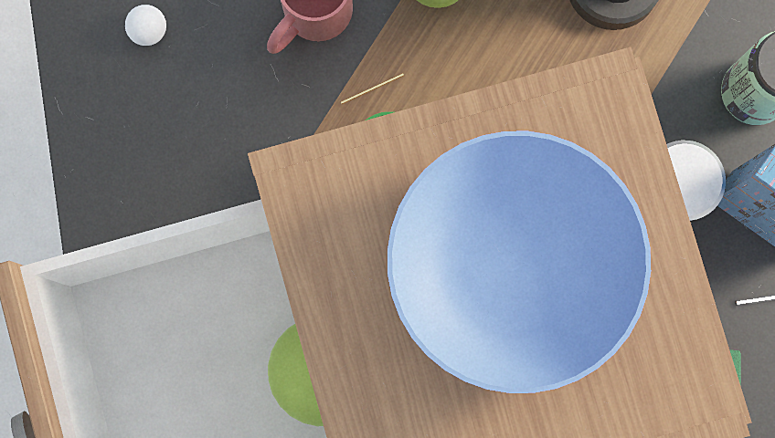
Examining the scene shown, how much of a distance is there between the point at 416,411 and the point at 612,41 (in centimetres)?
65.2

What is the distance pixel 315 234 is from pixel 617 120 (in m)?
0.207

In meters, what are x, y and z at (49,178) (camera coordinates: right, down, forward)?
(-0.522, -0.063, 2.350)

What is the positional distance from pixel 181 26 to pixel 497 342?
0.671 metres

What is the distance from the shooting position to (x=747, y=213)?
143.9cm

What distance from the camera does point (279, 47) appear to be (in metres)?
1.468

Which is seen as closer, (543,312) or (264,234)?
(543,312)

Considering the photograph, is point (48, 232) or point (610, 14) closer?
point (610, 14)

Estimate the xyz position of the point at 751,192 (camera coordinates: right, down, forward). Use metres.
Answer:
(0.326, -0.023, 1.363)

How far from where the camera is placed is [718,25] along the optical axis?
4.943 feet

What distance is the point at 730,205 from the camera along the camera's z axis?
1.452m

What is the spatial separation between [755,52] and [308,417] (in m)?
0.574

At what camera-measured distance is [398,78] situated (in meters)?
1.498

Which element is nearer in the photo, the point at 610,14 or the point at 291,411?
the point at 291,411

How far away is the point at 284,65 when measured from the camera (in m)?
1.503

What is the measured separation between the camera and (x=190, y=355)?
1.125 meters

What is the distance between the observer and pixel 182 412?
1.120 m
